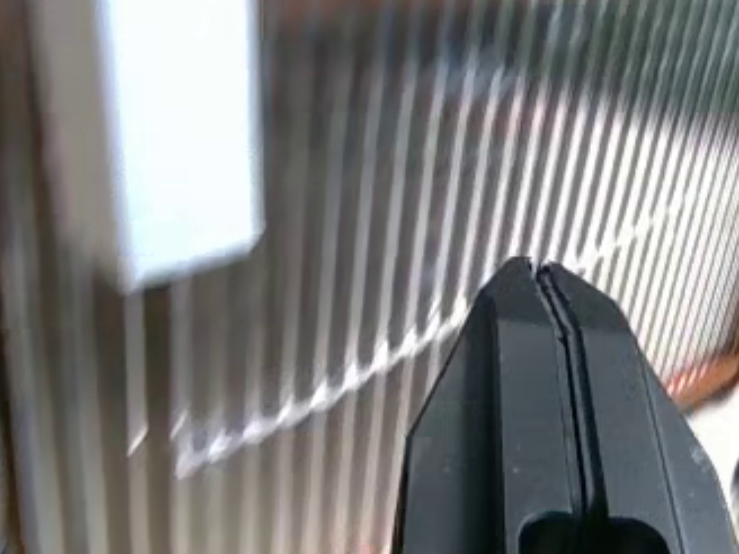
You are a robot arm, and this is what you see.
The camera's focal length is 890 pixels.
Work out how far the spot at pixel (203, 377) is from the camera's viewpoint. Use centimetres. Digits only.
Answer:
16.4
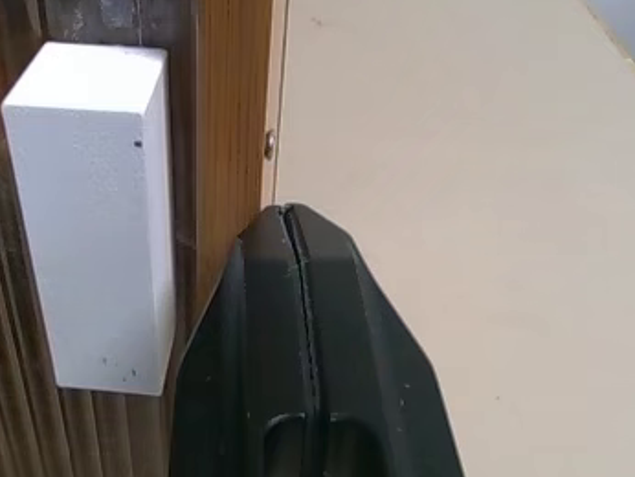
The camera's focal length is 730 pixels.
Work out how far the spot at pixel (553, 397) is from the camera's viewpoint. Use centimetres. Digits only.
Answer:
28.1
